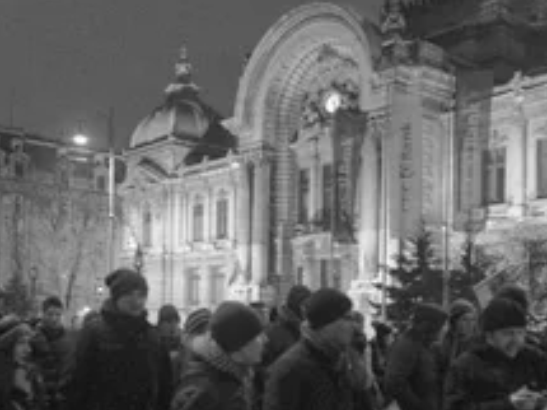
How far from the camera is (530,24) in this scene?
4425cm

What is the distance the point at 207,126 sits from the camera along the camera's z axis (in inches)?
2360

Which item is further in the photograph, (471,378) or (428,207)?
(428,207)

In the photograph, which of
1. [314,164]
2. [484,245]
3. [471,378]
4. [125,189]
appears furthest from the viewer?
[125,189]

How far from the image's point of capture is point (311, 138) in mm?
44631

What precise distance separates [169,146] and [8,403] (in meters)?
52.4

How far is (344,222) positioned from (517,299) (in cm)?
3683

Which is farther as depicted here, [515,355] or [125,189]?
[125,189]

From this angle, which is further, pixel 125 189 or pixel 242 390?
pixel 125 189

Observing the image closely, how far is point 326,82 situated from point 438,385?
127 ft

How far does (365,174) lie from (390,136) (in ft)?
7.58

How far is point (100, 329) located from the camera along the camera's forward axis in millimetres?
5392

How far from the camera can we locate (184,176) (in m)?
53.7

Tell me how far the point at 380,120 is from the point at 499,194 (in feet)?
21.5

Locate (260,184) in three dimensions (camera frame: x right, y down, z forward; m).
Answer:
(-0.71, -1.07, 46.15)

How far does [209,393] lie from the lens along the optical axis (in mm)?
3942

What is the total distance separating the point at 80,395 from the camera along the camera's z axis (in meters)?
5.36

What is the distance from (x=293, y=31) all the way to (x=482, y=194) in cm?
1339

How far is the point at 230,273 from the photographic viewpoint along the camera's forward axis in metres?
48.7

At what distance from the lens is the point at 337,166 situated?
42840 millimetres

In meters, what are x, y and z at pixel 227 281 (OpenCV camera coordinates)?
(-2.72, 4.57, 48.81)

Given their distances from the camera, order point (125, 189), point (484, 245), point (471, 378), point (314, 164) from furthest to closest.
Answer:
point (125, 189), point (314, 164), point (484, 245), point (471, 378)

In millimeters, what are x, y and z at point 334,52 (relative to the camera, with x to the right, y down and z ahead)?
(3150, -7820, 43841)
